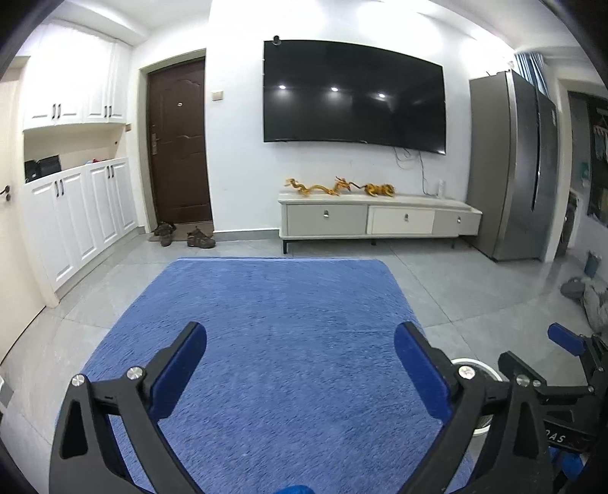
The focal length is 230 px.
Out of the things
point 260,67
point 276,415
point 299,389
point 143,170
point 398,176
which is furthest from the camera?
point 143,170

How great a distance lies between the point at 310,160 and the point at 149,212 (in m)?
1.934

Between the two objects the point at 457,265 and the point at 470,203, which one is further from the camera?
the point at 470,203

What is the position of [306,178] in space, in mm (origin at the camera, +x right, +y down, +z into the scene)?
(48, -605, 1756)

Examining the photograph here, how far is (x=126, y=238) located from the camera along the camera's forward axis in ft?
6.628

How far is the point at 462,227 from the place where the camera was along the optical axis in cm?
167.4

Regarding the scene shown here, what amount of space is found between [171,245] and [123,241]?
2.282 feet

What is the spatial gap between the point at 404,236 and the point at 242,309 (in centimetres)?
159.7

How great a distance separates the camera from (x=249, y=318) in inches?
16.02

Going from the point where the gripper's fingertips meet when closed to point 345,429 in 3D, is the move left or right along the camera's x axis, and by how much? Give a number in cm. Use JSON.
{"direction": "right", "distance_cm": 5.4}

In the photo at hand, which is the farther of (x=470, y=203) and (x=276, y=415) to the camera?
(x=470, y=203)

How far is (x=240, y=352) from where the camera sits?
0.334 meters

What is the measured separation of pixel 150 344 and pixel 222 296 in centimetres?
18.5

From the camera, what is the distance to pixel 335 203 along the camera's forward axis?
1571 millimetres

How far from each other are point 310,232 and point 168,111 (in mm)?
2115

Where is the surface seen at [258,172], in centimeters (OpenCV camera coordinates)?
(-32.8, -65.5, 172.3)

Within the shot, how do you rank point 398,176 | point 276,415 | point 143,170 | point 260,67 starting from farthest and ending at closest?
point 143,170
point 398,176
point 260,67
point 276,415

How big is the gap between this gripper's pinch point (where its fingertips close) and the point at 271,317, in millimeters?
296

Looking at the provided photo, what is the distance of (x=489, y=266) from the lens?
4.842 feet

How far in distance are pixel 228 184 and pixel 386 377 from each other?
179.8 centimetres

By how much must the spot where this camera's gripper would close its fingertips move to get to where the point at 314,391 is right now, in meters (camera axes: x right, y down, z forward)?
(0.019, 0.145, 0.142)

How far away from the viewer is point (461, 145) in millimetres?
1626

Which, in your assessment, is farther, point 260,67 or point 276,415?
point 260,67

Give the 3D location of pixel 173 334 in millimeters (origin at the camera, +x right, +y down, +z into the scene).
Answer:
(-226, 140, 355)

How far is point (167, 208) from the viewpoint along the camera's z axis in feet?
7.899

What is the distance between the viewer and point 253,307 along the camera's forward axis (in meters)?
0.436

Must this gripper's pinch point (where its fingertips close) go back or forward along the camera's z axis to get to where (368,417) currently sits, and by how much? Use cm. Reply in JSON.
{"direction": "forward", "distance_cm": 9.8}
